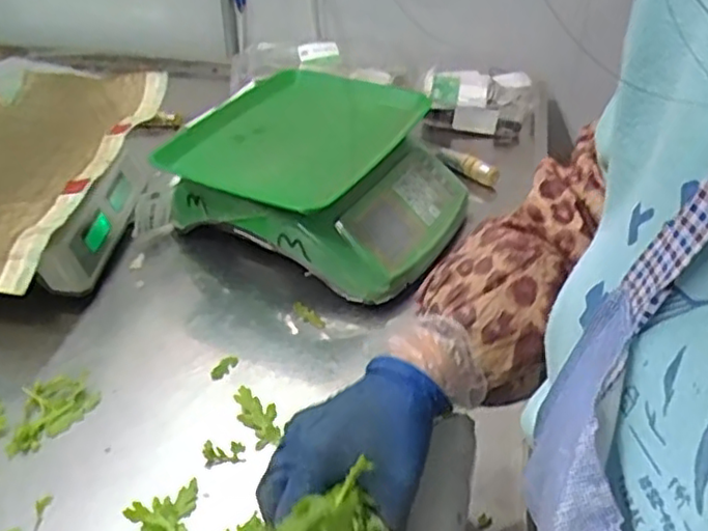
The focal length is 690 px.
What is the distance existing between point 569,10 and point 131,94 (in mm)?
934

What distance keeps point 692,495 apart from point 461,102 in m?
0.79

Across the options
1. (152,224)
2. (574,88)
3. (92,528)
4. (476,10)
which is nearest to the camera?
(92,528)

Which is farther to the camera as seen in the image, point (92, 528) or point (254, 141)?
point (254, 141)

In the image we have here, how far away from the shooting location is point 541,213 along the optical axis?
1.442ft

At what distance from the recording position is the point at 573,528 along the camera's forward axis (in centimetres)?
23.7

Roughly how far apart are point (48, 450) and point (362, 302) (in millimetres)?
310

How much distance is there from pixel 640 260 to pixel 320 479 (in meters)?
0.21

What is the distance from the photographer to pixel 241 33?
3.535ft

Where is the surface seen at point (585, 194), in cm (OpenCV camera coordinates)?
(14.4, -4.4, 43.0)

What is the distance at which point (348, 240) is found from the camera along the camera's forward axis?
2.271 feet

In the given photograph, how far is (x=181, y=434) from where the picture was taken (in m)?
0.57

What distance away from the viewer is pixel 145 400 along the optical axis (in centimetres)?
60.7

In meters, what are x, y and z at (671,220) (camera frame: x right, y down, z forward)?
(0.113, -0.016, 0.247)

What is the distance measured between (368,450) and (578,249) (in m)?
0.18

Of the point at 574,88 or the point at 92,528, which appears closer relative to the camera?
the point at 92,528

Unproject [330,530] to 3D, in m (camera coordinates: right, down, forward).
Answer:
(-0.011, 0.127, 0.330)

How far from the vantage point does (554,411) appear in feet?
1.05

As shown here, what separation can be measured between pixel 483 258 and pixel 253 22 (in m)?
0.81

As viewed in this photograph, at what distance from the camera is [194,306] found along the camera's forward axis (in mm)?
715

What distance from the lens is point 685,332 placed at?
23.6 cm

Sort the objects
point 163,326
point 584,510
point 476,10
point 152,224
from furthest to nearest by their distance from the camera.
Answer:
point 476,10
point 152,224
point 163,326
point 584,510

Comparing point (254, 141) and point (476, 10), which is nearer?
point (254, 141)
